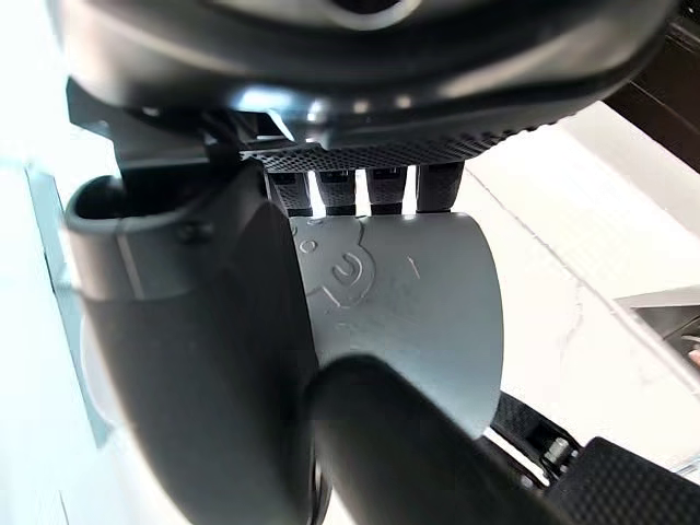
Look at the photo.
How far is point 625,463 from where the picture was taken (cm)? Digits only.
10.1
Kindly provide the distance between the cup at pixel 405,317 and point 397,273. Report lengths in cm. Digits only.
1.2
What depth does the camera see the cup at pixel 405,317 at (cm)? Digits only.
9.0
